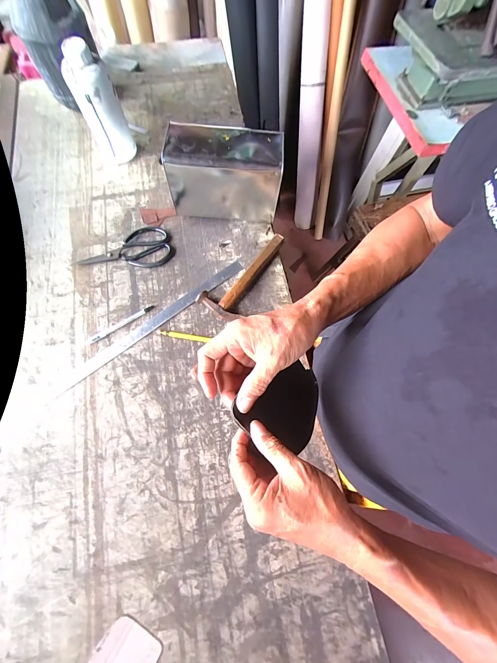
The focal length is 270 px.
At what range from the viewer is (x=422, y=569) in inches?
8.81

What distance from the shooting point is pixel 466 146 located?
0.270 m

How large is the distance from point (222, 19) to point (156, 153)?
1.187 meters

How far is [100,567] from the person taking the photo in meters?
0.441

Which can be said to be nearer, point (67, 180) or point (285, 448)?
point (285, 448)

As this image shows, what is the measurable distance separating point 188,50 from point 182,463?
122.9 centimetres

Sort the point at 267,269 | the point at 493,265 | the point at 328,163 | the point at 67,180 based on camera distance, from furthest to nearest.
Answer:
the point at 328,163
the point at 67,180
the point at 267,269
the point at 493,265

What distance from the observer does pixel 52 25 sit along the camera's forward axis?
23.77 inches

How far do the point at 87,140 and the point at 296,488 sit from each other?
0.979 meters

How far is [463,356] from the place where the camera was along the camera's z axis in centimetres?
19.3

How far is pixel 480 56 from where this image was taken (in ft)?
2.380

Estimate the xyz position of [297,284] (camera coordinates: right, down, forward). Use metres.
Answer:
(0.289, -0.273, 1.600)

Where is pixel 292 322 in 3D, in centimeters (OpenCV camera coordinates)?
(4.3, -0.9, 26.8)

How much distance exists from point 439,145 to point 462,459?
3.462ft

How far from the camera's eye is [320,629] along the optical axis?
421 mm

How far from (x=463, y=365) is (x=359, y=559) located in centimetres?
17.0

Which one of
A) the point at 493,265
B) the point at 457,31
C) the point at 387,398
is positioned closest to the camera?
the point at 493,265

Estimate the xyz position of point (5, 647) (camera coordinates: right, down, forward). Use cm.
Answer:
(-36.0, 46.8, 40.6)

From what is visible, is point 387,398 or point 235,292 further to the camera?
point 235,292

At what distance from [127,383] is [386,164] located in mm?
1411

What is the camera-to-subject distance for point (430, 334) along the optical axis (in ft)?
0.726

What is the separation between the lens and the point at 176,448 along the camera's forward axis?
1.635 feet

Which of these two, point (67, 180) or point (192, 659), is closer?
point (192, 659)
